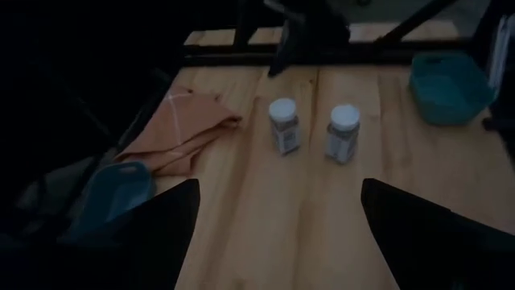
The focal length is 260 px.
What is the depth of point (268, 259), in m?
0.401
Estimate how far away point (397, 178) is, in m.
0.445
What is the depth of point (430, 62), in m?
0.550
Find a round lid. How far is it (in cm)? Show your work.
Pixel: (344, 113)
Opposite edges: (331, 118), (359, 118)
Size in the image = 359 - 331 = 28 px
Real size ≈ 4.2 cm
Depth = focal length * real size / size in the image = 260 * 4.2 / 28 = 39.0 cm
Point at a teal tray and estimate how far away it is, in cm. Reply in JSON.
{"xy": [453, 93], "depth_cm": 53.0}
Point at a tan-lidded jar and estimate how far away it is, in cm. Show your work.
Pixel: (282, 109)
Opposite edges: (271, 128), (298, 123)
Size in the image = sqrt((298 - 271)^2 + (128 - 123)^2) = 27 px
Real size ≈ 4.7 cm
Depth = focal length * real size / size in the image = 260 * 4.7 / 27 = 45.3 cm
